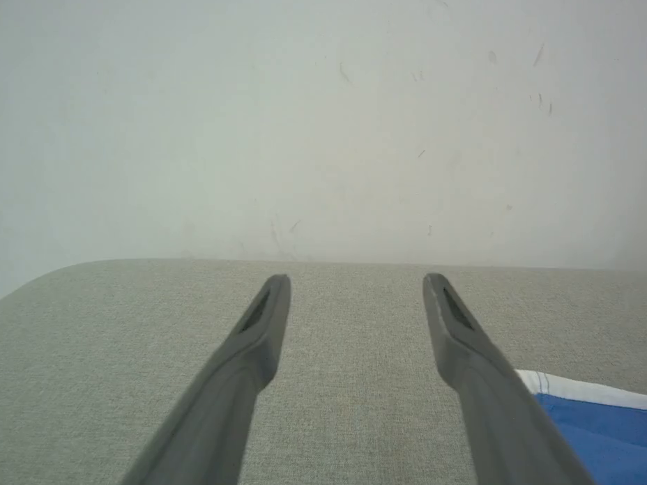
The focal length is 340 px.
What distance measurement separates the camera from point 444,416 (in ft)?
0.71

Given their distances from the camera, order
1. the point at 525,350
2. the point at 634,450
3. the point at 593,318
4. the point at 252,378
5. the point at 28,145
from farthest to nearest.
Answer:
the point at 28,145, the point at 593,318, the point at 525,350, the point at 634,450, the point at 252,378

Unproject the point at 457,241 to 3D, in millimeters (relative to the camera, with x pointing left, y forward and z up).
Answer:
(-229, 564, 2)

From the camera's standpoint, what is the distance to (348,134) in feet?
1.69

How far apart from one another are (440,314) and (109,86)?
24.05 inches

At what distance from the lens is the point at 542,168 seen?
49.2 cm

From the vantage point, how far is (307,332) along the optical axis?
1.019 ft

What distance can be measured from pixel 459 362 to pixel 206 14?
0.55 meters

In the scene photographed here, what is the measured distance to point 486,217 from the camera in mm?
538

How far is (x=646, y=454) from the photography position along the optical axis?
0.17 metres

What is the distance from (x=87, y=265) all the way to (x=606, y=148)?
0.77 metres

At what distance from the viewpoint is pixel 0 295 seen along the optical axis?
74.1 cm

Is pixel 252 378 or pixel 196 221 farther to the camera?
pixel 196 221

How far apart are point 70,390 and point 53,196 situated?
0.48 m

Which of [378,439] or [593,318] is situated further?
[593,318]

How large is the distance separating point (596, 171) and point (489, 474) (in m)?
0.60

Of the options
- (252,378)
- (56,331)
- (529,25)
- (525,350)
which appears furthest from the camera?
(529,25)

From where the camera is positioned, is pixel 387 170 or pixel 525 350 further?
pixel 387 170

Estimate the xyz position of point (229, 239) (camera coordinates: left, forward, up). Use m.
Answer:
(0.160, 0.621, 0.004)

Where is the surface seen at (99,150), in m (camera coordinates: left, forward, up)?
(0.347, 0.580, 0.144)

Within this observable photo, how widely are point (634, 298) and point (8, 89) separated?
89.4 cm

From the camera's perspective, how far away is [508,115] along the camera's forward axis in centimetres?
46.9

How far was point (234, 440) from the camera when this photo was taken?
6.7 centimetres
